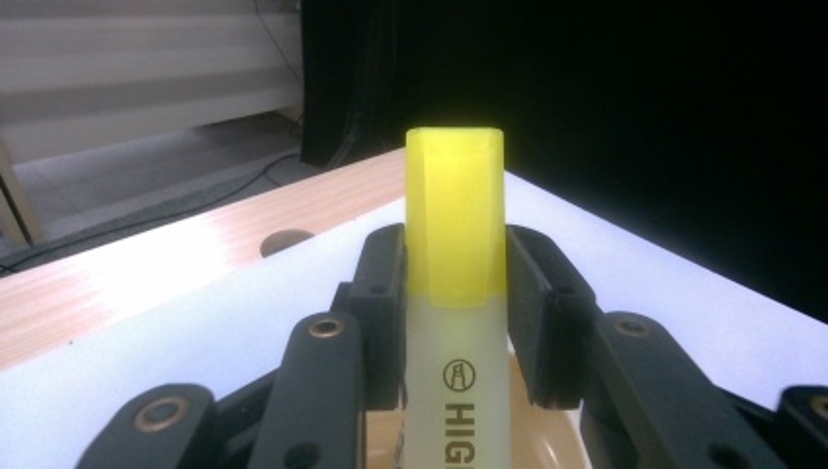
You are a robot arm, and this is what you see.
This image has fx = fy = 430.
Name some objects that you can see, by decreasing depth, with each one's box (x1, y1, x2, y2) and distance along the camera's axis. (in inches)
- black curtain: [346, 0, 828, 320]; 23.7 in
- white paper sheet: [0, 176, 828, 469]; 9.4 in

